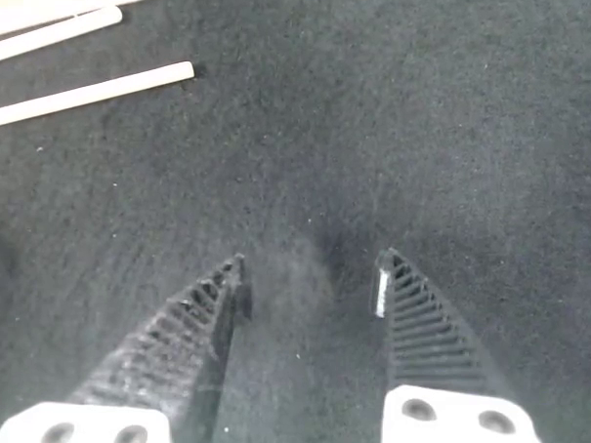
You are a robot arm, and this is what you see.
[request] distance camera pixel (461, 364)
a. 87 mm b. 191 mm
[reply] a. 87 mm
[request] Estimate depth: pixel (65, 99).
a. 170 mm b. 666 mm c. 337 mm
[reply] a. 170 mm
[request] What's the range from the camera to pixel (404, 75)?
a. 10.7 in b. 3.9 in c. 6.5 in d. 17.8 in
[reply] c. 6.5 in
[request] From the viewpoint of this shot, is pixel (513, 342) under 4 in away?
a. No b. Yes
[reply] a. No
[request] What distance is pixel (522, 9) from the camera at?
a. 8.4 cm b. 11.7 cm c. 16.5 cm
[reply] c. 16.5 cm
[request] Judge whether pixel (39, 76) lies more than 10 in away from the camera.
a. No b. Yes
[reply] a. No
